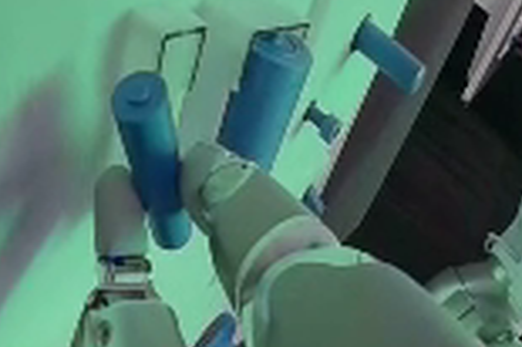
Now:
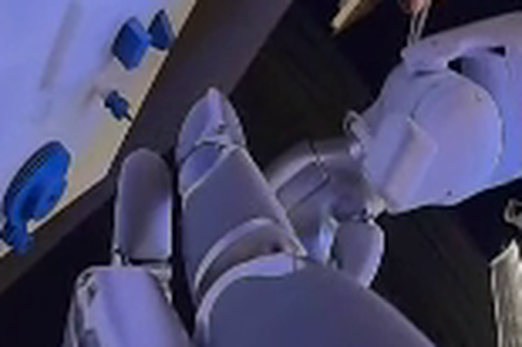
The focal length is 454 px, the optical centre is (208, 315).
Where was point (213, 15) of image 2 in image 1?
[356, 159]
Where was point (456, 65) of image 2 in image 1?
out of view
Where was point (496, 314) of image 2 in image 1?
out of view
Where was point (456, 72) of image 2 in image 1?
out of view
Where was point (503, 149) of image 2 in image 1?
out of view
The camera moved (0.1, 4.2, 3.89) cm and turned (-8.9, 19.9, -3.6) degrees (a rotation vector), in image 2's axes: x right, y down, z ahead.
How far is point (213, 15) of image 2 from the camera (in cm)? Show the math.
Match in image 1: (356, 159)
Lens distortion: too large to triangulate
Estimated depth ≈ 41.1 cm
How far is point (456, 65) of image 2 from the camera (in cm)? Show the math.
Match in image 1: out of view, so can't triangulate
Estimated depth ≈ 31.9 cm
